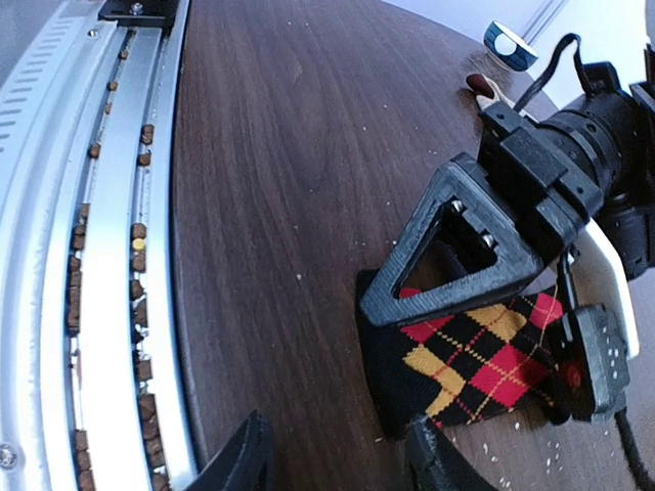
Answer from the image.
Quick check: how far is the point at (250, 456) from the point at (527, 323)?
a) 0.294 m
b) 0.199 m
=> b
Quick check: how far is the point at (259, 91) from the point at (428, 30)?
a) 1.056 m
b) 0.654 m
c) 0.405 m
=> c
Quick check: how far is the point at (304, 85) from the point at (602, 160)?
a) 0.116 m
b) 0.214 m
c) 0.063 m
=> b
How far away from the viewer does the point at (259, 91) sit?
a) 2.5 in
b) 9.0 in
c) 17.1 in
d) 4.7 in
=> b
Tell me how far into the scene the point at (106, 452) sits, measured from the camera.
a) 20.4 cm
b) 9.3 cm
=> b
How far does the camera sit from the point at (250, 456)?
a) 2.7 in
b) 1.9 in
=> a
